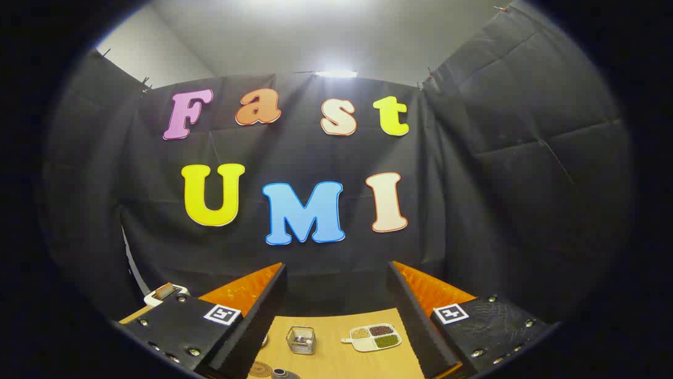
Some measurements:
closest between the point at [285, 262] and the point at [237, 61] - The point at [285, 262]
the point at [377, 169] depth (from camera) - 0.890 m
depth to the point at [274, 192] - 0.805 m
the point at [185, 231] to the point at [285, 262] straight line - 0.497 m
point-to-point distance the point at [237, 61]–the point at [274, 192] - 2.250 m
the point at [445, 239] to the point at [280, 190] straight line - 0.766 m
the point at [445, 239] observed depth - 0.792 m
